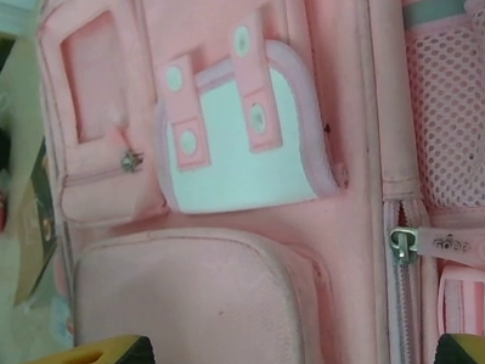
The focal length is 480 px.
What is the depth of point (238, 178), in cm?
22.0
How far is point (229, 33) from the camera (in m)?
0.218
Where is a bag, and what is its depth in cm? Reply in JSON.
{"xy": [340, 146], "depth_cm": 19.0}
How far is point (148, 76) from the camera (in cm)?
27.0
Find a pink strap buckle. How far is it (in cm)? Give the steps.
Location: (249, 59)
Opposite edges: (243, 21), (266, 149)
Size in pixels = √((266 - 243)² + (149 - 21)²) = 130 px
True size ≈ 5.8 cm
Depth = focal length · true size / size in pixels = 480 · 5.8 / 130 = 21.4 cm
